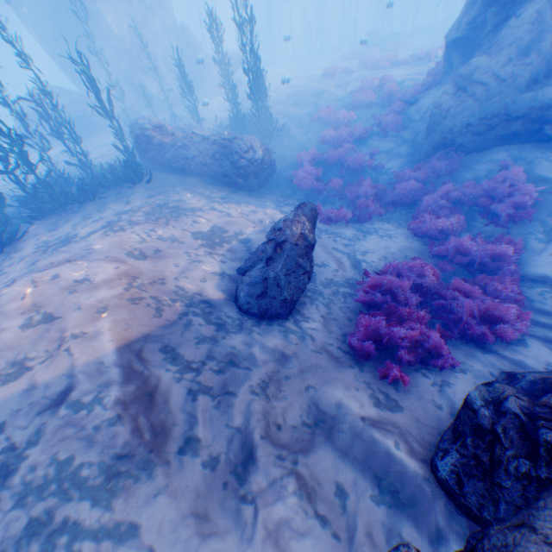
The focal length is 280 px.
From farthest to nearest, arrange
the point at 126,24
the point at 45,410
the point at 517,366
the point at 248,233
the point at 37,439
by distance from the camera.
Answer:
the point at 126,24, the point at 248,233, the point at 517,366, the point at 45,410, the point at 37,439

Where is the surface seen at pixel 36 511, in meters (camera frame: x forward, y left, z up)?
(2.33, 2.02, -1.98)

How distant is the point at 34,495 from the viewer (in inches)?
94.9

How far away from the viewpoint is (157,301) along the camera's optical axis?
484 cm

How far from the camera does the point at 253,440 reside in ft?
10.1

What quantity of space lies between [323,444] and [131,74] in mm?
28342

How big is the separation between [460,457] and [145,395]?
138 inches

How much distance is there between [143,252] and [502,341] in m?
7.51

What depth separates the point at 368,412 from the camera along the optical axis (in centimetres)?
366

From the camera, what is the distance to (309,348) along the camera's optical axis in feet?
15.7

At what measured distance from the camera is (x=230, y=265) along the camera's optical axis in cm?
680

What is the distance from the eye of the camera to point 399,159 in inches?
477

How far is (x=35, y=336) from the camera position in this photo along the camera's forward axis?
3.83 metres

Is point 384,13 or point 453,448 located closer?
point 453,448

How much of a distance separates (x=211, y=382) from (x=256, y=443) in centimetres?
99

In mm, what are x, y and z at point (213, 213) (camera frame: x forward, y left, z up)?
(8867, 2009, 2009)

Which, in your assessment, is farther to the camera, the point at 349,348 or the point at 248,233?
the point at 248,233

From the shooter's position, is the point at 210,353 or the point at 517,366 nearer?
the point at 210,353

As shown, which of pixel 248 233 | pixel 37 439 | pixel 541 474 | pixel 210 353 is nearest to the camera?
pixel 541 474

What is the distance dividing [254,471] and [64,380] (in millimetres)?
2519

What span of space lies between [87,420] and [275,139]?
55.1 ft

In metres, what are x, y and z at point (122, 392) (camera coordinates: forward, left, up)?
(3.31, 1.84, -1.39)

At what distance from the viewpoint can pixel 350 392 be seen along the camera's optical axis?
3984mm
